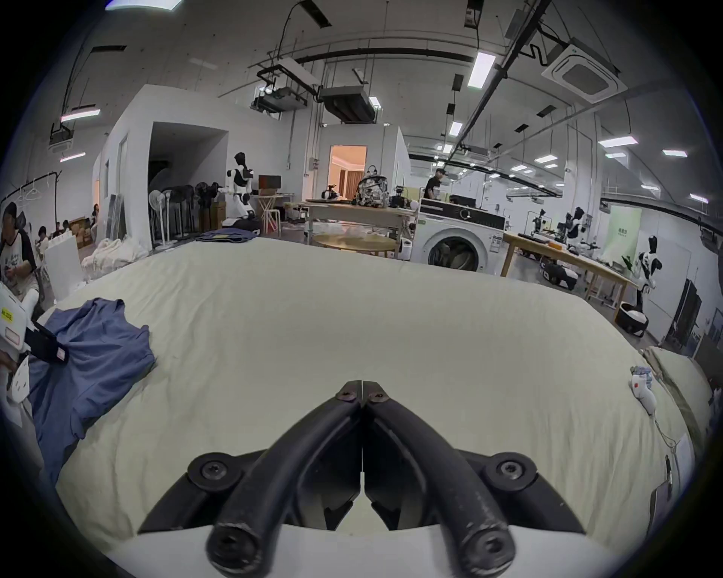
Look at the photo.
From the viewpoint of this photo, pixel (298, 198) is 5581 mm away.
A straight line from pixel (531, 398) to pixel (300, 332) would be 427 mm long.
From where the picture was taken, pixel (221, 328) is about 345 mm away.
Behind pixel (300, 332), at a greater camera distance, sits pixel (232, 120), by 2879 mm.
